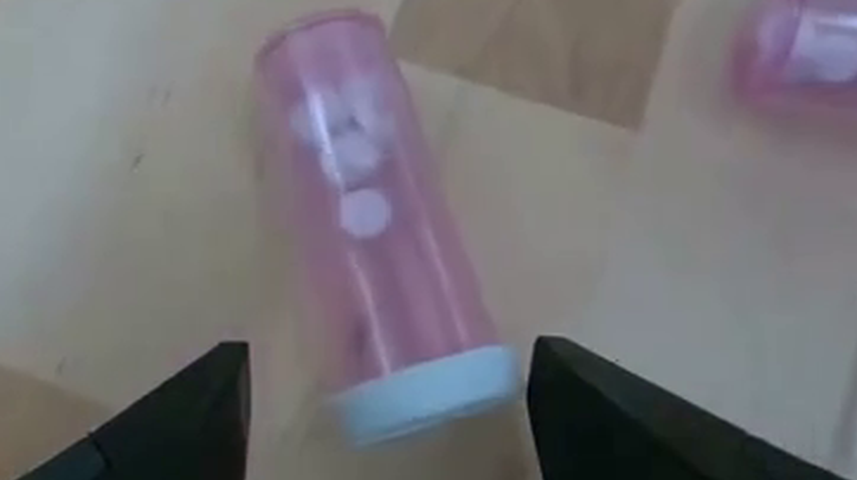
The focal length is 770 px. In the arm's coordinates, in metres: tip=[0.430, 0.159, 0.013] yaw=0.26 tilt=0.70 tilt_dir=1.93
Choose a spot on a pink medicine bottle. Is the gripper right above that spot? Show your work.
Pink medicine bottle: pixel (368, 263)
Going straight down, the gripper lands at: (397, 377)
Error right in the picture ≈ -0.004 m
Error up in the picture ≈ 0.019 m
Picture right, in the arm's axes = (cos(yaw), sin(yaw)) = (cos(0.26), sin(0.26)) = (0.966, 0.257)
Picture up, in the arm's axes = (-sin(yaw), cos(yaw)) = (-0.257, 0.966)
Move = error right · picture right + error up · picture up = -0.004 · (0.966, 0.257) + 0.019 · (-0.257, 0.966) = (-0.009, 0.017) m
New position = tip + move = (0.430, 0.159) + (-0.009, 0.017) = (0.421, 0.176) m
Length of the move = √((-0.009)² + 0.017²) = 0.019 m
Lined up (within 0.02 m)? 0.019 < 0.02, so yes
